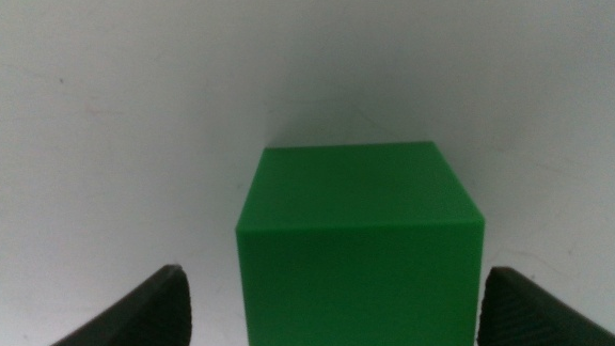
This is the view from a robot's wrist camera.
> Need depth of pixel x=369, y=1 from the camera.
approx. 12.2 cm
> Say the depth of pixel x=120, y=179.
approx. 13.9 cm
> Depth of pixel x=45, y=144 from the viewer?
approx. 13.6 cm
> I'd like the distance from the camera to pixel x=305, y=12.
approx. 12.3 cm
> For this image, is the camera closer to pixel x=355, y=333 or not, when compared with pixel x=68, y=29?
yes
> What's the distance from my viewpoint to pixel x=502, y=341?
approx. 10.7 cm
